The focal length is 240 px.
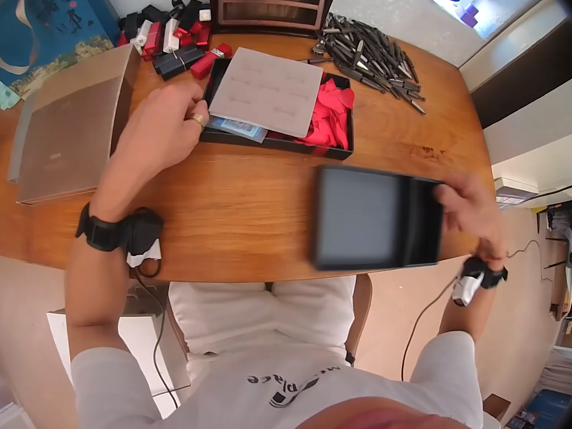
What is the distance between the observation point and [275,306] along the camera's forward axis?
446 millimetres

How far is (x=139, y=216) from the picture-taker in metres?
0.213

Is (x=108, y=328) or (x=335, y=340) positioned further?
(x=335, y=340)

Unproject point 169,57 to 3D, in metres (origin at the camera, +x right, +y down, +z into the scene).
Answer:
(-0.180, -0.251, 0.277)

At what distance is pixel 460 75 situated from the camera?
435mm

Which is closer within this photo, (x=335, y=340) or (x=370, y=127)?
(x=370, y=127)

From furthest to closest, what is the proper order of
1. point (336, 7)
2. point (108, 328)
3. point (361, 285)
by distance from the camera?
point (361, 285) > point (336, 7) > point (108, 328)

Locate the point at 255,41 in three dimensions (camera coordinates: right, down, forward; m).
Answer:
(-0.049, -0.312, 0.335)

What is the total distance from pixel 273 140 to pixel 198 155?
0.107 metres

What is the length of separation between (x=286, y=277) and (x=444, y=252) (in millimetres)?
245

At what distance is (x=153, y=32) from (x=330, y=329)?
662mm

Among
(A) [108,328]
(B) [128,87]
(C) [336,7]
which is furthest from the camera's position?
(C) [336,7]

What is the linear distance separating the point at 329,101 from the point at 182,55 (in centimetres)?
24.0

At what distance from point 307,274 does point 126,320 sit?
0.431 m

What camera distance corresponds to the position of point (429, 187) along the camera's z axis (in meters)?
0.293

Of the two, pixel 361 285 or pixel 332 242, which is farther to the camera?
pixel 361 285

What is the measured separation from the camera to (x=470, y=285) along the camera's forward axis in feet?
0.828

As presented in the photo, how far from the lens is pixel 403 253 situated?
285 millimetres

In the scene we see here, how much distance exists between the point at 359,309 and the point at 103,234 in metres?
0.606

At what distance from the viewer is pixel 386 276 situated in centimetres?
106.2

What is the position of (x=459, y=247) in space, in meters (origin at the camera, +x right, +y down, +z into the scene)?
(0.279, 0.053, 0.297)

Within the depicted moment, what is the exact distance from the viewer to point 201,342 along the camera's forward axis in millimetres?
422

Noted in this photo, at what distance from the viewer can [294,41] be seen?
1.116ft
